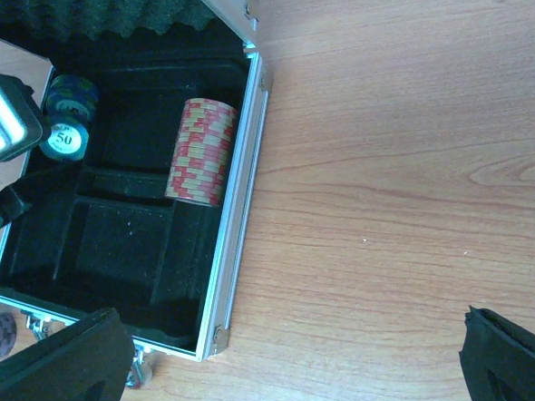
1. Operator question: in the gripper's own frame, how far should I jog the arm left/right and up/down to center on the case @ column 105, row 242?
It's 15.5 cm left and 8.3 cm down.
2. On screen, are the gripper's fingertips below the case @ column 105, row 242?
Yes.
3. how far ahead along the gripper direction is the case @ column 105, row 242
About 17.1 cm, forward only.
